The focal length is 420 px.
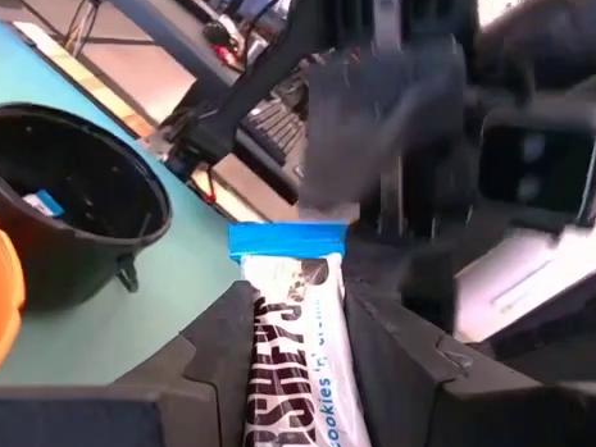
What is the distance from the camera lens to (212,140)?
650 mm

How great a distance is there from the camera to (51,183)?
0.43 meters

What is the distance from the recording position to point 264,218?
0.92 meters

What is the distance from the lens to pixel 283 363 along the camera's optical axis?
0.296ft

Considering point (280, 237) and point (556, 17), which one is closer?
point (280, 237)

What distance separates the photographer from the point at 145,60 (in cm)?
366.6

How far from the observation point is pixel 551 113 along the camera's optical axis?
0.605 feet

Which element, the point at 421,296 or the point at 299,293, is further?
the point at 421,296

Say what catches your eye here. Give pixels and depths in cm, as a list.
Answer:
- white-and-blue bar (289, 364): 9.0 cm

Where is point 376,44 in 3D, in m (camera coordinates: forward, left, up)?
(0.168, -0.030, 0.071)

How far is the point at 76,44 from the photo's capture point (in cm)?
106.1

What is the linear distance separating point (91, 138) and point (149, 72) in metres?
3.52

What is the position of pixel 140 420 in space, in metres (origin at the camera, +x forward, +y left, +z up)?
(0.034, 0.013, -0.017)

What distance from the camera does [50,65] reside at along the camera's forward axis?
666 millimetres

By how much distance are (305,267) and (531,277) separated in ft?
13.21

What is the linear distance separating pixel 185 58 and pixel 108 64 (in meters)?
2.48

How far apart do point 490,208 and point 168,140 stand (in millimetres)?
709

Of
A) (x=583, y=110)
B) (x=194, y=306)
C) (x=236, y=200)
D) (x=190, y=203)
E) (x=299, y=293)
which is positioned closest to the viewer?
(x=299, y=293)
